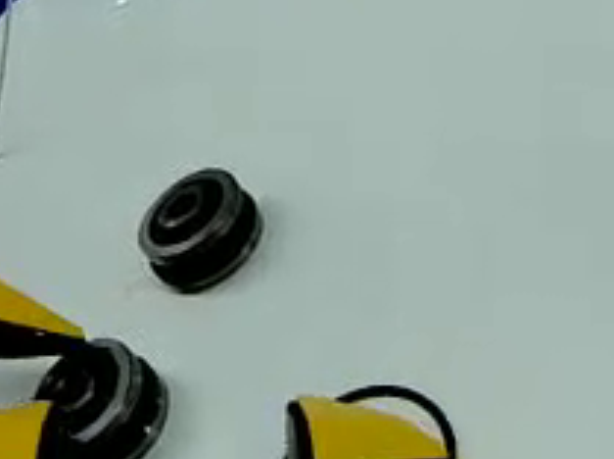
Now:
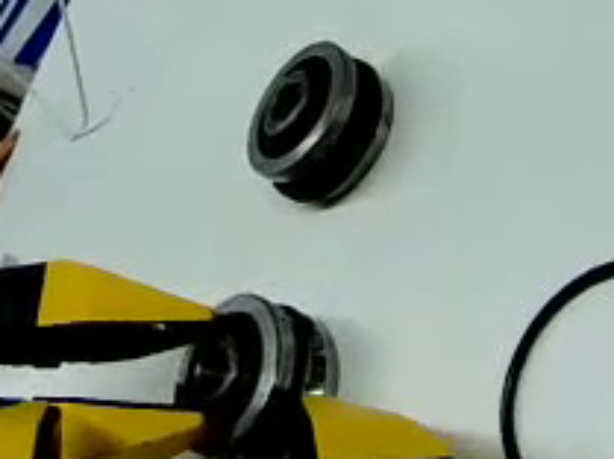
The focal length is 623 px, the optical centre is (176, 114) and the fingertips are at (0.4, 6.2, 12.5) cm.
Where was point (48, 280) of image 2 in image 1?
out of view
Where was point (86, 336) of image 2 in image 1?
out of view
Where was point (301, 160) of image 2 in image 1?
[180, 254]
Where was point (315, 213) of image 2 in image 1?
[178, 295]
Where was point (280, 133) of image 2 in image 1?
[170, 229]
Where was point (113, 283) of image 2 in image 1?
[8, 294]
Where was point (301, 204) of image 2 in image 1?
[168, 285]
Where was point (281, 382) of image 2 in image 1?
[124, 412]
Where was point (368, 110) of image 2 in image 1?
[242, 232]
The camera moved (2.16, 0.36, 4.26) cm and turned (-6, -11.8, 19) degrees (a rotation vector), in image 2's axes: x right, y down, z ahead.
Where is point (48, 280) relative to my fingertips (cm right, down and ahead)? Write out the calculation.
Match in image 1: out of view, so can't triangulate
Depth ~ 16.1 cm
Right of the camera ~ -3.5 cm
Down from the camera ~ 4.5 cm
Offset = (right, down, depth) - fingertips = (-3.5, 4.5, 16.1) - (0.4, 6.2, 12.5) = (-3.9, -1.7, 3.6) cm
Between the fingers? no
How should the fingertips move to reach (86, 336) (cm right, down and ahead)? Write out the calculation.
Match in image 1: out of view, so can't triangulate
Depth ~ 15.3 cm
Right of the camera ~ -2.3 cm
Down from the camera ~ 5.8 cm
Offset = (right, down, depth) - fingertips = (-2.3, 5.8, 15.3) - (0.4, 6.2, 12.5) = (-2.7, -0.4, 2.8) cm
Between the fingers? no
